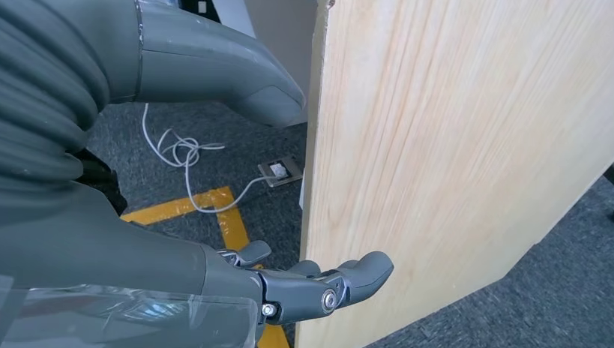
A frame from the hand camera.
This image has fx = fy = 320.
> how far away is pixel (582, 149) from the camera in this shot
40.4 centimeters
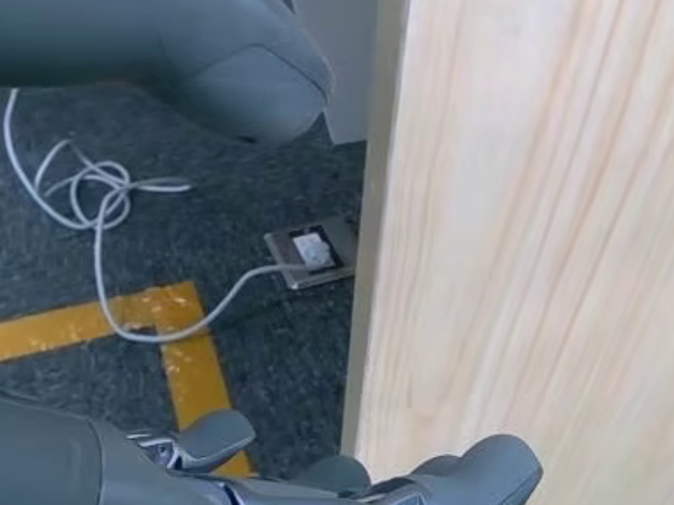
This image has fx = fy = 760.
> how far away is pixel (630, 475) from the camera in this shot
37.7 centimeters
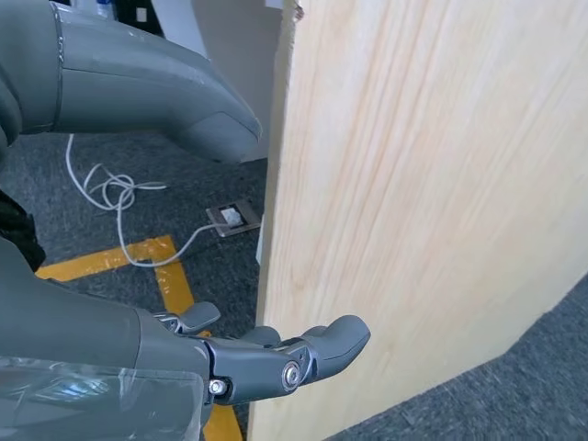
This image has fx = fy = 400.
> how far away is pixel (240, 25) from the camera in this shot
89.8 centimeters
